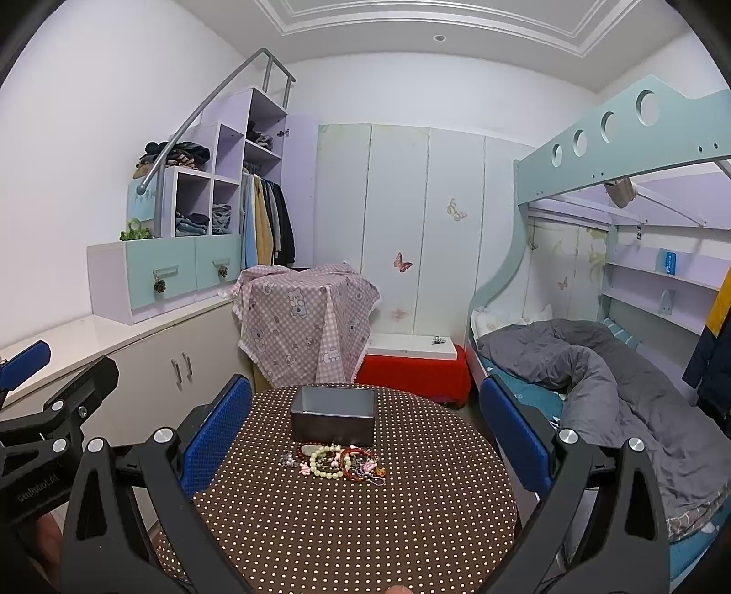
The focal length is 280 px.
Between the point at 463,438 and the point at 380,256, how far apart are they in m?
1.51

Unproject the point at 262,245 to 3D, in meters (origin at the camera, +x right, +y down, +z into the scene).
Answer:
(-0.553, -0.287, 1.458)

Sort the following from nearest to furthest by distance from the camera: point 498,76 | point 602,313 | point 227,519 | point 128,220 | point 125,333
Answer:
point 227,519, point 125,333, point 128,220, point 498,76, point 602,313

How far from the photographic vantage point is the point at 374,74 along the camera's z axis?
159.0 cm

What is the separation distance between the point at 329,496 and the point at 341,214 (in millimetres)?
1735

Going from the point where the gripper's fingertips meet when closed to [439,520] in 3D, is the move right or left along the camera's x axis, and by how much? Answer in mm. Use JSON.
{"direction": "right", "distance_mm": 98}

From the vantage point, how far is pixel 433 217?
175.7 centimetres

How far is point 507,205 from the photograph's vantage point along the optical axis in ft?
5.43

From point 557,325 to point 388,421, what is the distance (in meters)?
1.45

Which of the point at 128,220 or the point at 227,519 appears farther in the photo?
the point at 128,220

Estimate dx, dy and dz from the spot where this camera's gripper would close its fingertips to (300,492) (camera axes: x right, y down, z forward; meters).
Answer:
(-0.093, 0.243, 0.199)

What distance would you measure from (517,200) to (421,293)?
3.033ft

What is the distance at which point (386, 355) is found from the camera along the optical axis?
167.8 cm

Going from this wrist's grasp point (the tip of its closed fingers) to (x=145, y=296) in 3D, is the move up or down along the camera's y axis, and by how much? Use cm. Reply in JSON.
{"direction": "up", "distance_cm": 4.1}

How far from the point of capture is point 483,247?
1.74 meters

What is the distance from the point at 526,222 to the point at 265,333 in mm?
1738

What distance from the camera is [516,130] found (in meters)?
1.52

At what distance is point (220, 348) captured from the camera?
112.6 cm

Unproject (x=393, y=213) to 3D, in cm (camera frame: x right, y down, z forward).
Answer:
(18.8, -55.4, 179.3)

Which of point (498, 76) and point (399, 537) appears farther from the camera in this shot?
point (498, 76)

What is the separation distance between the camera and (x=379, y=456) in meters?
0.42

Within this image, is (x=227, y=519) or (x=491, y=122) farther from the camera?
(x=491, y=122)

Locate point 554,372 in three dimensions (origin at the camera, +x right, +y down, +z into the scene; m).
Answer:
(0.863, 0.340, 1.041)

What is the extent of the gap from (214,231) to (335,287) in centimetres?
65.9

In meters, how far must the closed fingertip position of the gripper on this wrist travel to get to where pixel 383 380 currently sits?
1.60

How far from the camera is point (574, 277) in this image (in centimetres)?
164.5

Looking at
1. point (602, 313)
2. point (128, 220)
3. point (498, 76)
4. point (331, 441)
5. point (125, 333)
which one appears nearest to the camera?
point (331, 441)
